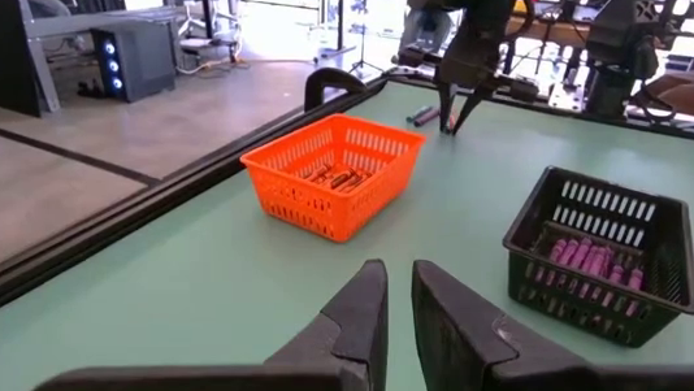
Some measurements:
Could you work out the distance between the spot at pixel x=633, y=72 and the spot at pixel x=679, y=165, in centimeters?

15.3 cm.

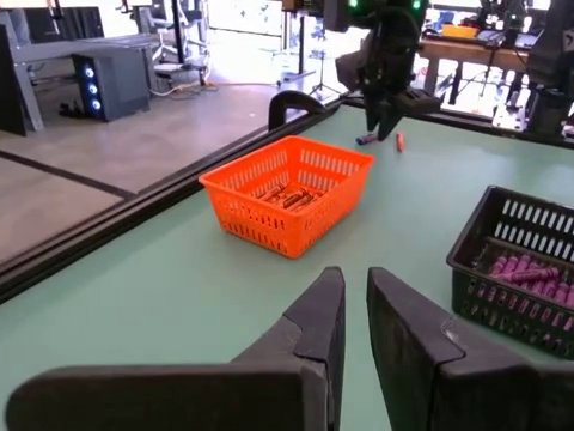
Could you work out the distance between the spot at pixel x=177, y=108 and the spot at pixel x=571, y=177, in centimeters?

309.2 cm.

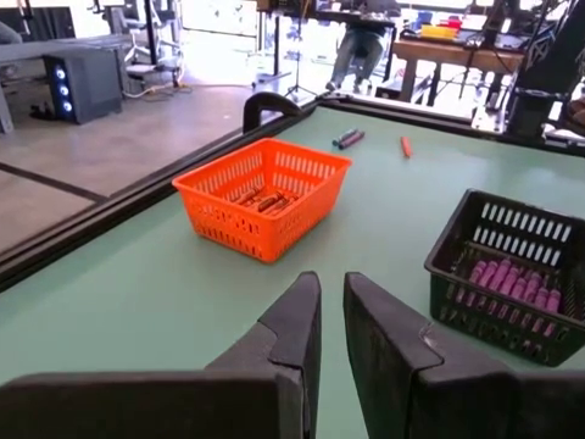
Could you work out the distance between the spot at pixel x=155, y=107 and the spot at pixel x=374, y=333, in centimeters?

345.2 cm.

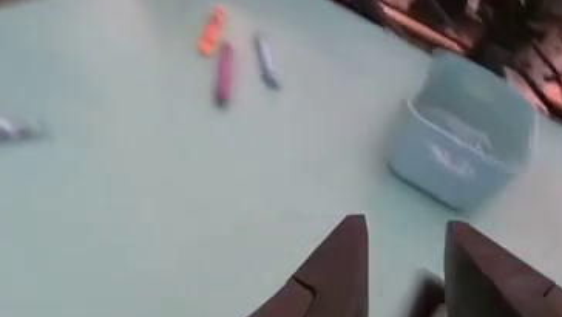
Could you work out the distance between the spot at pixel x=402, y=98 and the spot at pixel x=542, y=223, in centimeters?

17.4 cm.

